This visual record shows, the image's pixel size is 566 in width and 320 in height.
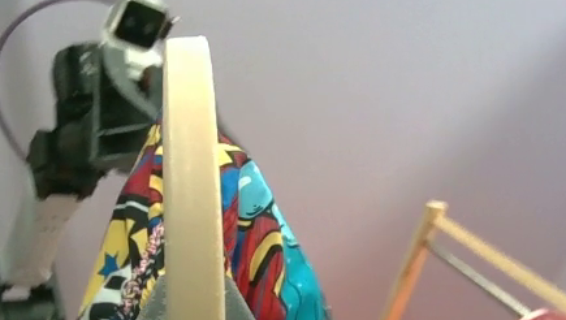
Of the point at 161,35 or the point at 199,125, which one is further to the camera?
the point at 161,35

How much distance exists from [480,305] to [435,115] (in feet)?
1.253

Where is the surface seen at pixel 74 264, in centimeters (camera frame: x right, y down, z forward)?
(-33.4, 16.6, 86.0)

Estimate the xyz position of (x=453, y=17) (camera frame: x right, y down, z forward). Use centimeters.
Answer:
(23.0, -19.3, 84.7)

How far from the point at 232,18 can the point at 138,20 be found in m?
0.315

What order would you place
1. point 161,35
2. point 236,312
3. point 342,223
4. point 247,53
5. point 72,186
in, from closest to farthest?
point 236,312
point 161,35
point 72,186
point 247,53
point 342,223

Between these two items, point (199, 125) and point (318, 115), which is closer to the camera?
point (199, 125)

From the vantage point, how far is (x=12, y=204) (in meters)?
0.787

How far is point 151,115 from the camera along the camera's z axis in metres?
0.410

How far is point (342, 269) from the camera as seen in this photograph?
3.158 feet

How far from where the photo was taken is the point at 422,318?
1028mm

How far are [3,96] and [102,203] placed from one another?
0.687 ft

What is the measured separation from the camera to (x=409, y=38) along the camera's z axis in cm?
84.7

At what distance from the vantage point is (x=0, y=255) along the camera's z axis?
2.215ft

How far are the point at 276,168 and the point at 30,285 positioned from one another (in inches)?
15.76

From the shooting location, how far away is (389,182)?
921mm

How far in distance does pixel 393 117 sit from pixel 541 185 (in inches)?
10.62

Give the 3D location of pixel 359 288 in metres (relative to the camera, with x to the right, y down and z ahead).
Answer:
(0.129, 0.221, 0.979)

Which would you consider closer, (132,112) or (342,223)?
(132,112)

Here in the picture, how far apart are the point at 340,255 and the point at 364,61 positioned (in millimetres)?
316

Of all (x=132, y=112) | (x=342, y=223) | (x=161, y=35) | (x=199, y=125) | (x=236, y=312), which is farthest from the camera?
(x=342, y=223)

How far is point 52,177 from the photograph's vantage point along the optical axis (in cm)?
57.1

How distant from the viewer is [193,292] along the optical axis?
0.073 metres
